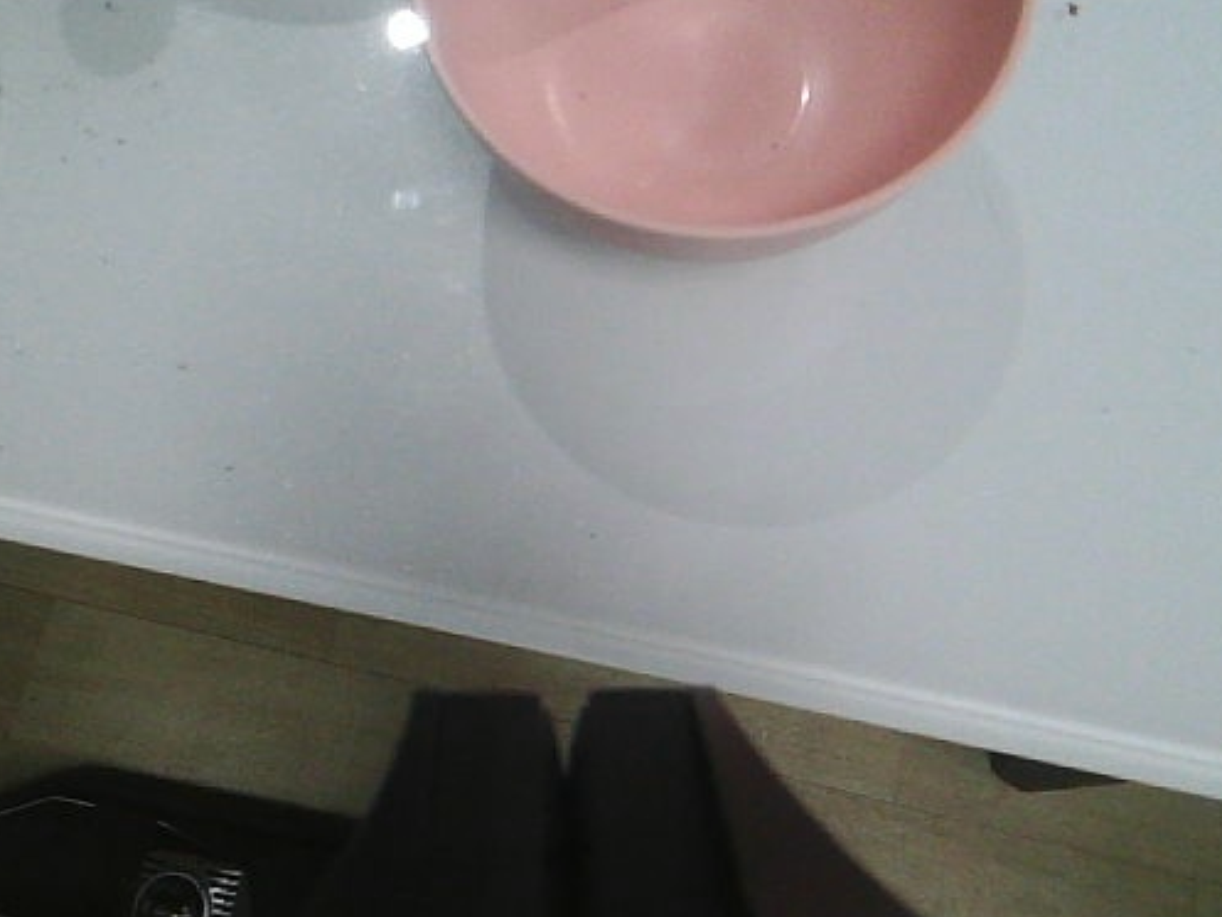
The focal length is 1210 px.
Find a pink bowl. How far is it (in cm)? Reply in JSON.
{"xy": [701, 65], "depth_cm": 31.1}
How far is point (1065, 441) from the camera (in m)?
0.29
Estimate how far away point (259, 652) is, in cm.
108.5
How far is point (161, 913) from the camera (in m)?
0.98
